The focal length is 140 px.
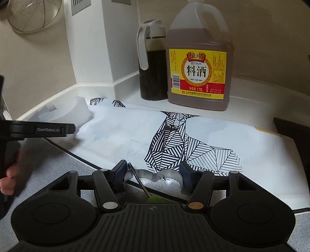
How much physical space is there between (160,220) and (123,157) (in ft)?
0.460

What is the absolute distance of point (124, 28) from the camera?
0.297 meters

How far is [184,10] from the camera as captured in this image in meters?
0.211

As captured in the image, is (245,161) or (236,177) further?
(245,161)

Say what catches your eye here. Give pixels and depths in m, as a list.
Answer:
- green ball [154, 199]: 0.108 m
- big cooking-wine bottle [199, 64]: 0.240 m
- dark sauce jug [153, 64]: 0.290 m
- wavy metal strip [163, 175]: 0.149 m
- patterned mat [194, 140]: 0.186 m

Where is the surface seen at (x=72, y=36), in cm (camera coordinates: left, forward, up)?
(21.9, 28.4, 24.8)

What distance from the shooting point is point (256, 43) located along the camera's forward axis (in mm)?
237

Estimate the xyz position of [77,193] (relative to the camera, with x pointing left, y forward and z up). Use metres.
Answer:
(0.041, 0.065, -0.034)

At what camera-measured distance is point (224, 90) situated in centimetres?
25.3

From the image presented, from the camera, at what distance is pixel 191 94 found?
0.282 m

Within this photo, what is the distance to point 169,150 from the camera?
0.591 ft

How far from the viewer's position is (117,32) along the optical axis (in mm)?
282

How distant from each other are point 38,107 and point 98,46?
206 mm

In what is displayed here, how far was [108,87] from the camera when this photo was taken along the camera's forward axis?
1.060ft

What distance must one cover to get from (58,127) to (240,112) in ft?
1.106

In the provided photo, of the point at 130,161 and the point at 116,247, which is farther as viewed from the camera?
the point at 130,161

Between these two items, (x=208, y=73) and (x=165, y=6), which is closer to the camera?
(x=208, y=73)

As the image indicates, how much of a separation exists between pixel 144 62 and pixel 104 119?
0.141m
